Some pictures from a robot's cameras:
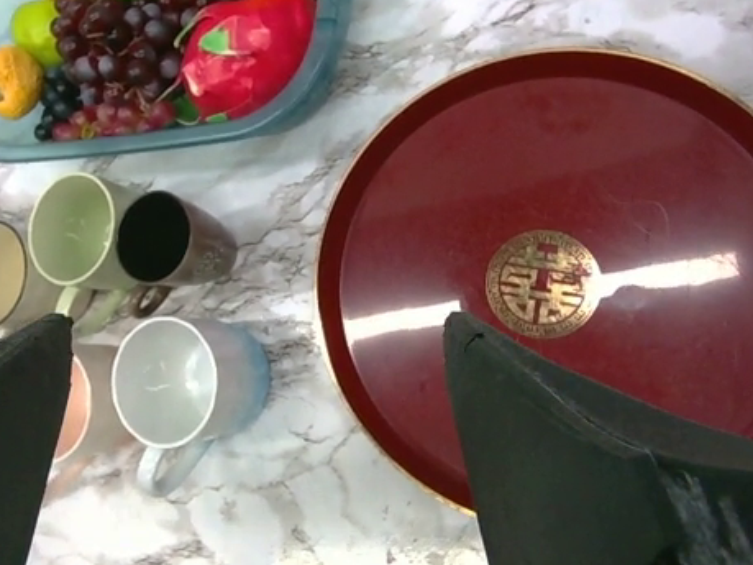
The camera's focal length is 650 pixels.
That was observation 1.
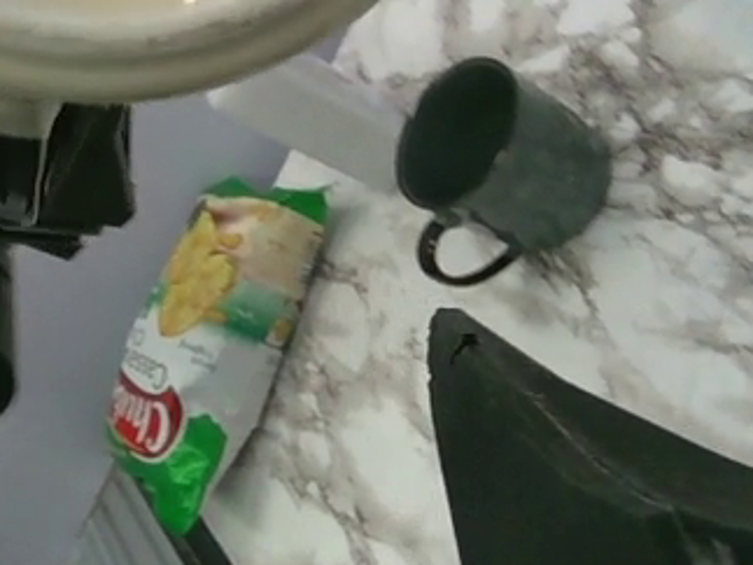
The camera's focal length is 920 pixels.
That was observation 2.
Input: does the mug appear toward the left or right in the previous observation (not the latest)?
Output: left
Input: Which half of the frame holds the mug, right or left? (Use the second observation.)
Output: right
